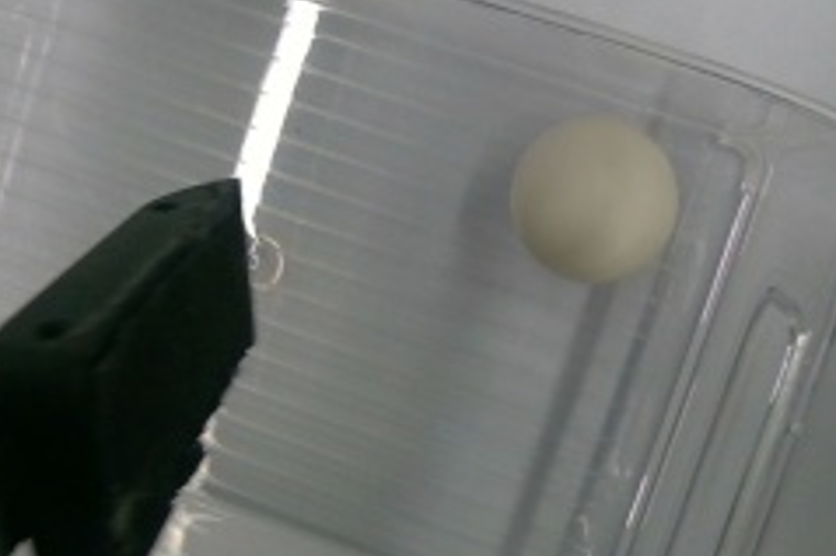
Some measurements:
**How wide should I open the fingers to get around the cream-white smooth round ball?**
Approximately 39 mm

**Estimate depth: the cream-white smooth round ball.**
Approximately 174 mm

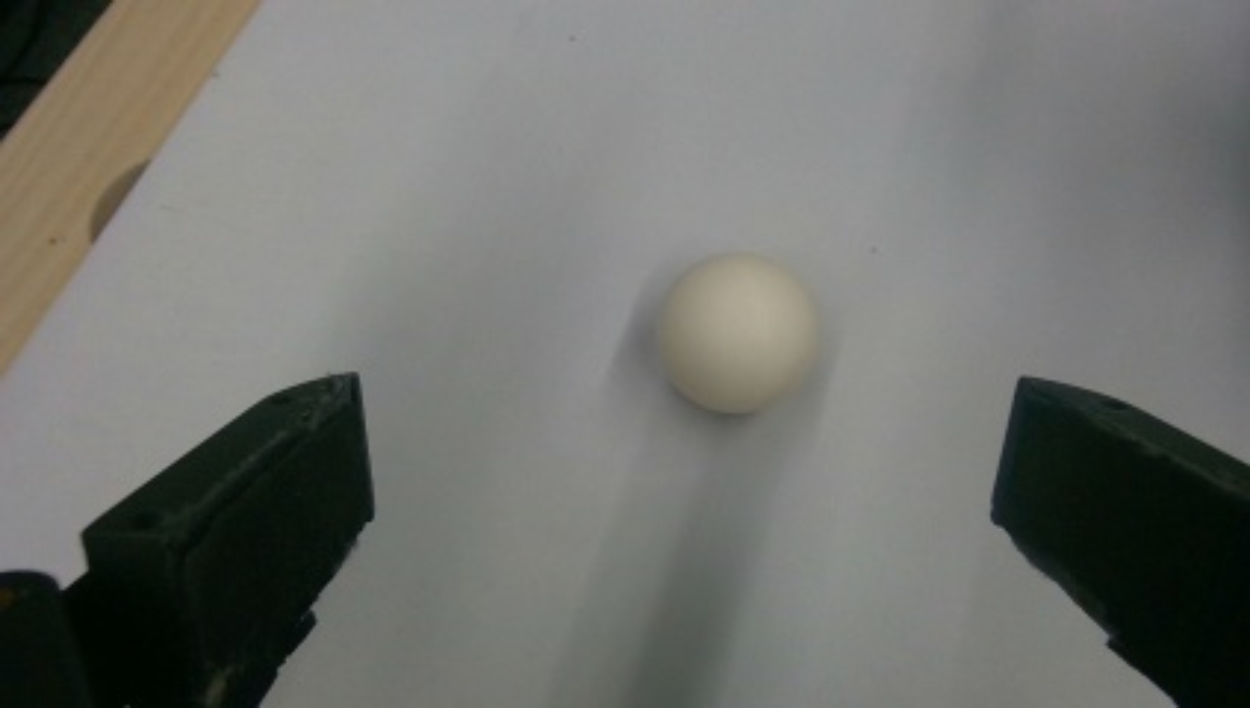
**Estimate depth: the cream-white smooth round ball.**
Approximately 146 mm

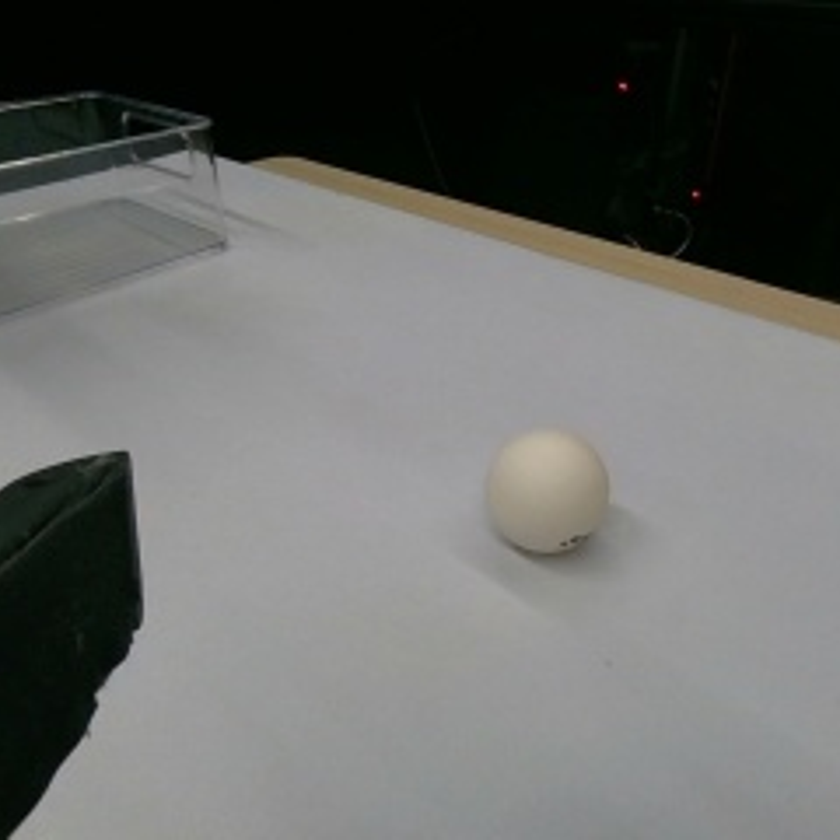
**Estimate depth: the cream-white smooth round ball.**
Approximately 230 mm

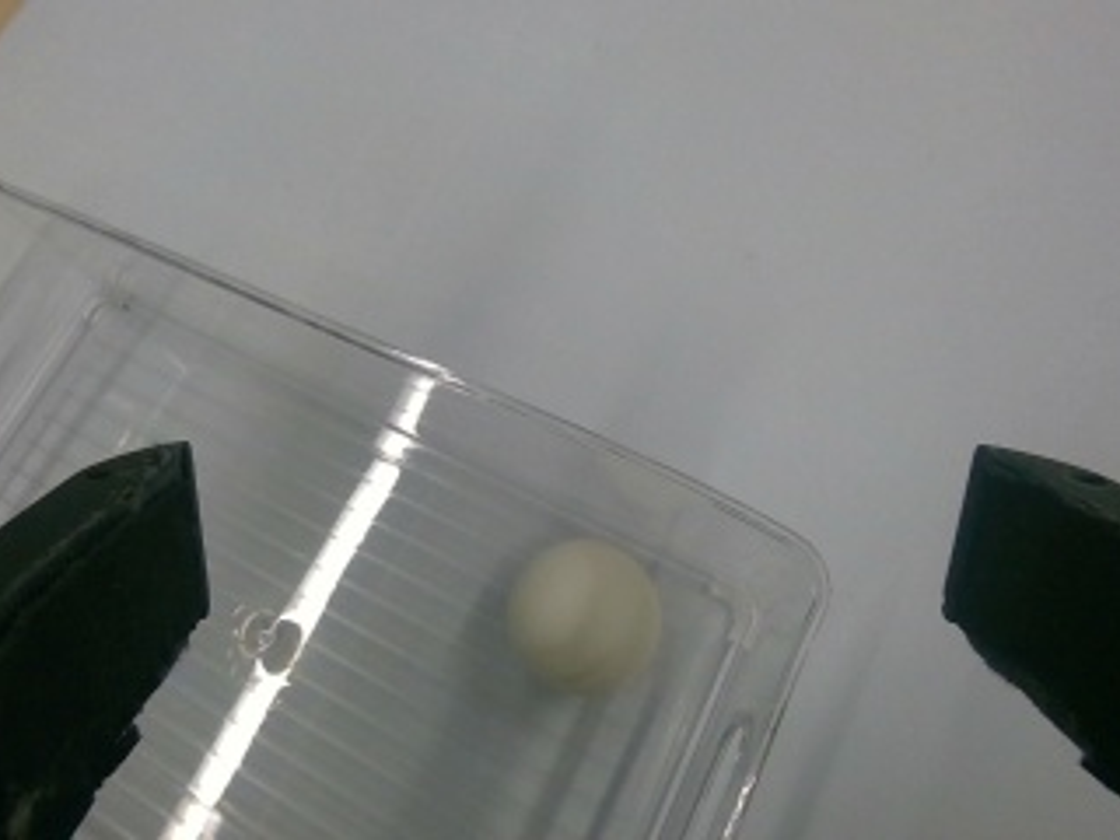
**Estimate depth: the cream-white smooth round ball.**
Approximately 202 mm

